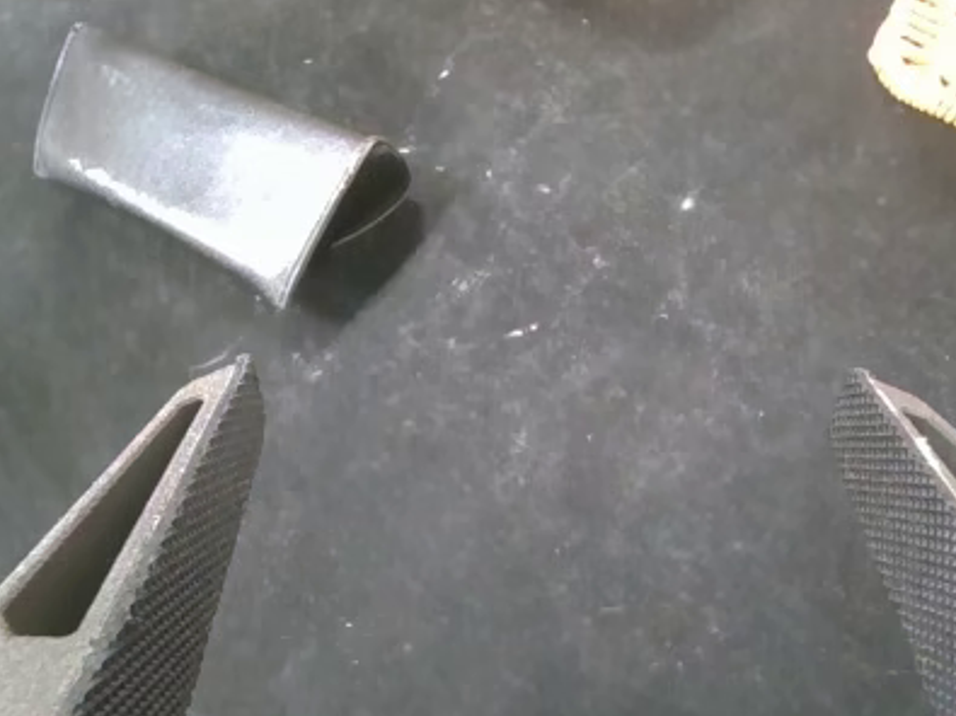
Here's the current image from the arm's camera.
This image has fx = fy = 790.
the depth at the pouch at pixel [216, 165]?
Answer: 29.7 cm.
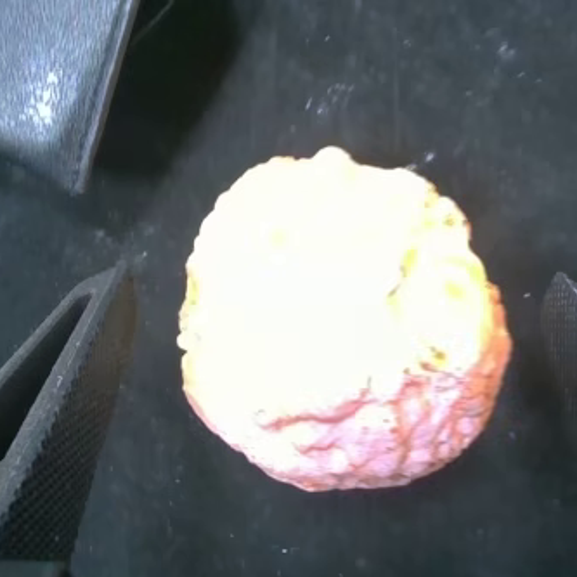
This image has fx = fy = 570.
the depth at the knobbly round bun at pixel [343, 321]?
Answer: 10.4 cm.
